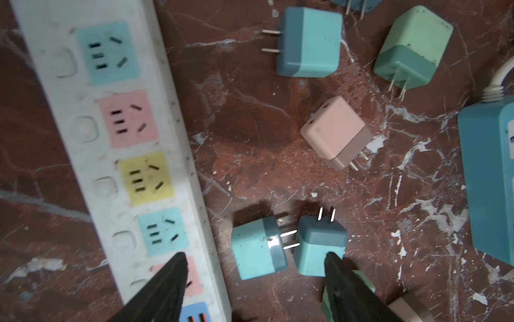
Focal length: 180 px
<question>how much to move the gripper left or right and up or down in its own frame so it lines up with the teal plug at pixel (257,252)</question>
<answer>To line the gripper up with the teal plug at pixel (257,252) in its own frame, it should move 0.1 cm to the right and 5.1 cm down.</answer>
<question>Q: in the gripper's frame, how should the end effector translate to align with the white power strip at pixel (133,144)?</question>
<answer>Centering the claw on the white power strip at pixel (133,144) means moving it 9.0 cm to the left and 3.7 cm up.</answer>
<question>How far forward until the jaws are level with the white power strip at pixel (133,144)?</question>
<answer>Ignoring sideways offset, the white power strip at pixel (133,144) is ahead of the fingertips along the gripper's pointing direction by 6.1 cm.</answer>
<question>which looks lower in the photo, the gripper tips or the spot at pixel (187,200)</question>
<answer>The gripper tips are lower in the photo.</answer>
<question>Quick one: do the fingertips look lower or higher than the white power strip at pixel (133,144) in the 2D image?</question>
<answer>In the 2D image, the fingertips appear lower than the white power strip at pixel (133,144).</answer>
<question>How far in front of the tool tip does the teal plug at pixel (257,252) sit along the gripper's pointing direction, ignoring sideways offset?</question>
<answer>Measured along the approach axis, the fingertips are short of the teal plug at pixel (257,252) by 4.4 cm.</answer>
